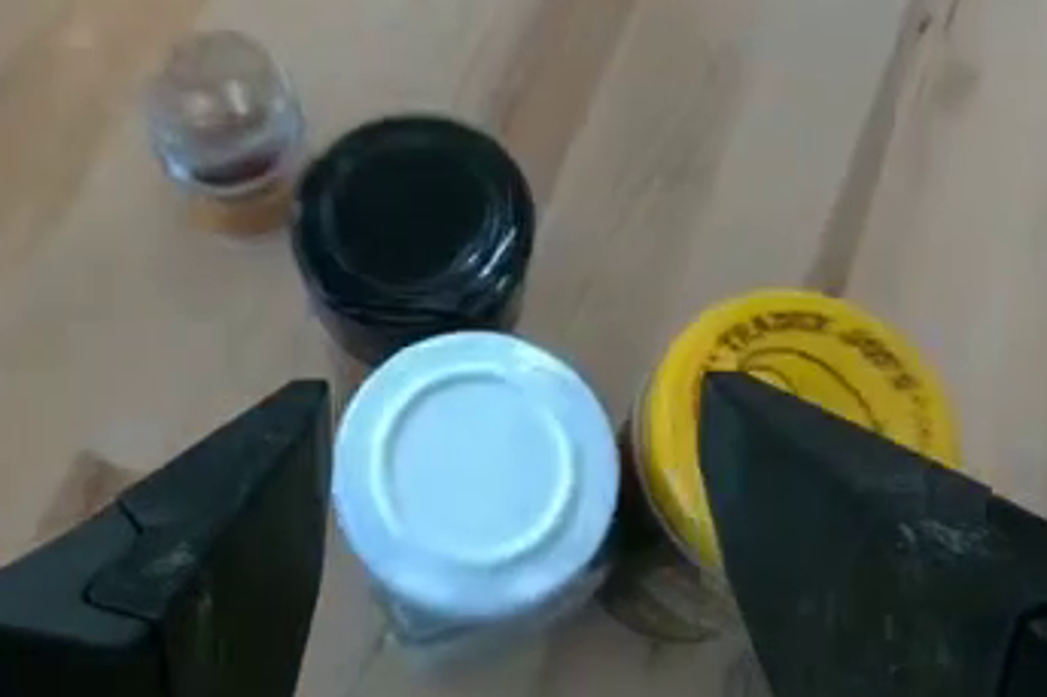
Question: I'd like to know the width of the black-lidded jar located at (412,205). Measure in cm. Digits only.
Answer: 4

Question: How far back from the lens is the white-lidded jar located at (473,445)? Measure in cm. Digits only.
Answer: 16

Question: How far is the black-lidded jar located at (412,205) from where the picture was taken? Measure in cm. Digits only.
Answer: 18

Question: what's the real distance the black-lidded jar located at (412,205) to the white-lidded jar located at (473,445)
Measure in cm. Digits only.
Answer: 5

